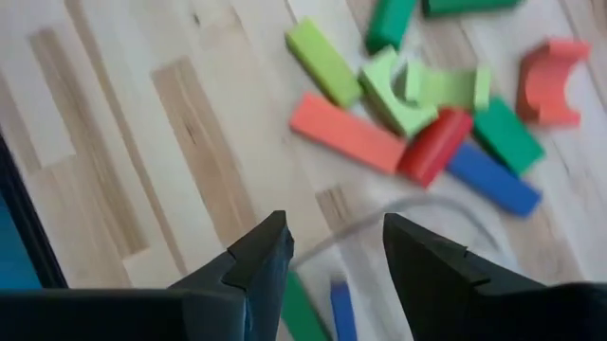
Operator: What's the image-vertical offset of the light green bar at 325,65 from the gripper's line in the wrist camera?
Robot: Up 4.9 centimetres.
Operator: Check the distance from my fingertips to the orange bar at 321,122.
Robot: 14.2 centimetres.
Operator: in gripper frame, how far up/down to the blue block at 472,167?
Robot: Down 2.4 centimetres.
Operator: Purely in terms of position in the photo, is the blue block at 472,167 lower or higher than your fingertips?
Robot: Higher.
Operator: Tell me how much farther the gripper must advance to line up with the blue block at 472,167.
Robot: 12.6 centimetres.
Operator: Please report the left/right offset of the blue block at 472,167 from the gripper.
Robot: Right 11.4 centimetres.
